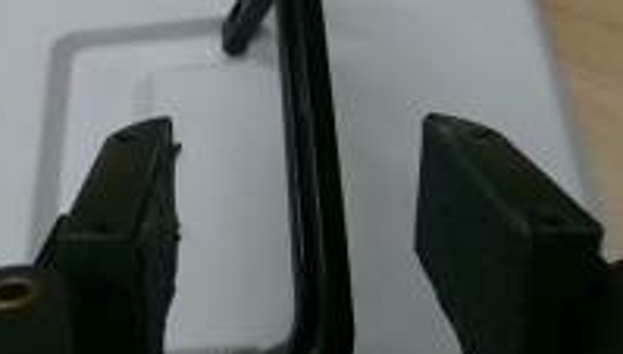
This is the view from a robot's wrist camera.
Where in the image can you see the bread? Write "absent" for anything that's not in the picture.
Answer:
absent
Check whether the camera can see a black handle.
Answer:
yes
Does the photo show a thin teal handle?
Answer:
no
